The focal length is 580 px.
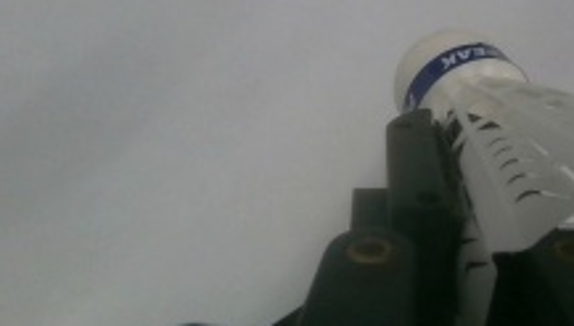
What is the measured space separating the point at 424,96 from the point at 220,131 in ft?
0.337

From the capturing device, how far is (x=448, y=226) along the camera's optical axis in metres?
0.079

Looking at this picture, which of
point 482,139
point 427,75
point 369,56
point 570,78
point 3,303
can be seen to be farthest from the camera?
point 570,78

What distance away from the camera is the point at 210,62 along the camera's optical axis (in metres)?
0.225

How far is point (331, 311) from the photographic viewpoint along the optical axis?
0.063 meters

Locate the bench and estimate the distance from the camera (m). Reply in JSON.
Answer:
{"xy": [88, 6], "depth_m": 0.219}

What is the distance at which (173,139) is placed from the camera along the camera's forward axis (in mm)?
217

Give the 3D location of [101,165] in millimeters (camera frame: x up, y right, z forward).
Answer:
(0, -62, 210)

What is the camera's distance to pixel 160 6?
0.738 feet

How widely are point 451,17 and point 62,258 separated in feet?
0.604

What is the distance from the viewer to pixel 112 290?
0.204 meters

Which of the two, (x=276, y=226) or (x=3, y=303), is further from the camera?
(x=276, y=226)

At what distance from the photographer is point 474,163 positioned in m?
0.093

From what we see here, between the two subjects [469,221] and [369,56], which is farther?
[369,56]

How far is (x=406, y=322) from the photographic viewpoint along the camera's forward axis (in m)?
0.060

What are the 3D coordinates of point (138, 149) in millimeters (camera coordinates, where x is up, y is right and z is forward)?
(5, -51, 214)

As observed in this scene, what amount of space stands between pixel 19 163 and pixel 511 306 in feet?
0.577

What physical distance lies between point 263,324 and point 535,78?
0.168 meters
